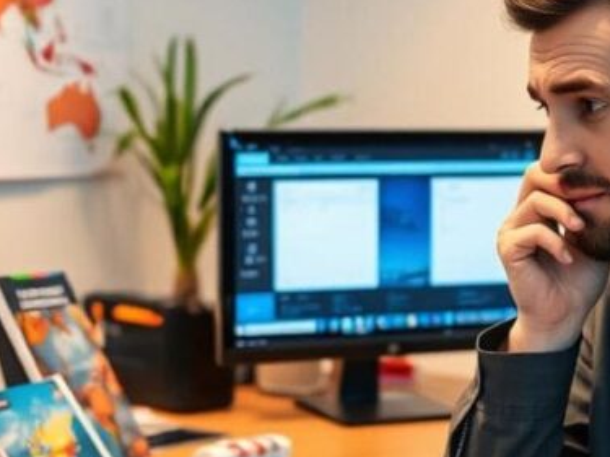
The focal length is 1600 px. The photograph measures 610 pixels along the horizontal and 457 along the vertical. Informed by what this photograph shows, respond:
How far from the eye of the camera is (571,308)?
175 centimetres

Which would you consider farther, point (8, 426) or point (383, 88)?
point (383, 88)

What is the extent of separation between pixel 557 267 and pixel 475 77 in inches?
62.8

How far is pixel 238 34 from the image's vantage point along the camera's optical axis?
3565 millimetres

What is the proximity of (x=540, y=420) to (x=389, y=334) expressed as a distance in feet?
3.55

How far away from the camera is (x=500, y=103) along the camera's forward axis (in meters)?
3.27

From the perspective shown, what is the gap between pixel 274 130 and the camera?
266 cm

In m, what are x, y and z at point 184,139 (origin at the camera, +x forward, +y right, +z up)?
(3.24, -0.24, 0.18)

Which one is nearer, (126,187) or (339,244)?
(339,244)

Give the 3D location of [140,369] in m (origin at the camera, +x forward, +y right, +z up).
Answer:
(2.81, -0.29, -0.25)

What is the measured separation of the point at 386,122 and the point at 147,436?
3.91 feet

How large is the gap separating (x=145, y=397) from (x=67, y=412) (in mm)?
680

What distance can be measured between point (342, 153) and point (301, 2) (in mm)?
1055

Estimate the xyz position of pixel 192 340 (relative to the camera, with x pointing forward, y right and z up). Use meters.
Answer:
(2.78, -0.19, -0.19)

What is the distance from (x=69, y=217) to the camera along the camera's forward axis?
330 cm

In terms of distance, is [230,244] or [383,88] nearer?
[230,244]

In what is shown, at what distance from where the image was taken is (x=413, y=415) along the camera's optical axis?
2.77 metres

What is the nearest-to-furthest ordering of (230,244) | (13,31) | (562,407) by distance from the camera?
(562,407), (230,244), (13,31)

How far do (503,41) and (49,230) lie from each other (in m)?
0.99

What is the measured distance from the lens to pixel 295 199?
2686 mm

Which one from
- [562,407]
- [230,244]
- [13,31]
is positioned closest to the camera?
[562,407]

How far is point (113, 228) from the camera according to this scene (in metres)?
3.38

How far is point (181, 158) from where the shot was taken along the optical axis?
10.6 feet
